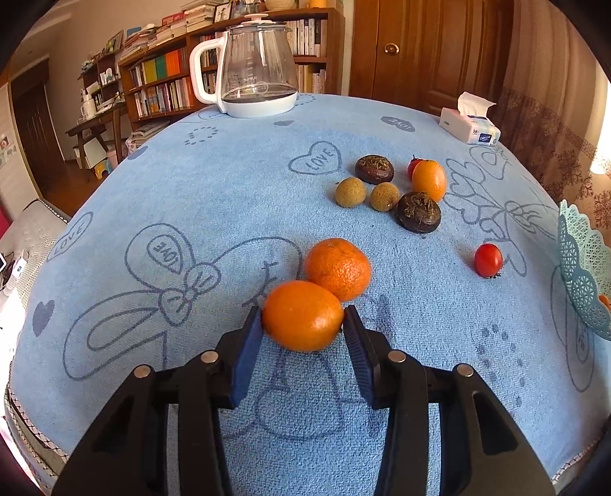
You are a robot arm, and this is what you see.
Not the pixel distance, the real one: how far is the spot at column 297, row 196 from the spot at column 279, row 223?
~3.8 centimetres
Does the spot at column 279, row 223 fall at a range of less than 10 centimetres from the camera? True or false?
false
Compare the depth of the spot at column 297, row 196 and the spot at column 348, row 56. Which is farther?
the spot at column 348, row 56
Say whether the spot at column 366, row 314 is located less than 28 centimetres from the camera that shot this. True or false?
true
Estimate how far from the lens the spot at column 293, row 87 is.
~36.8 centimetres
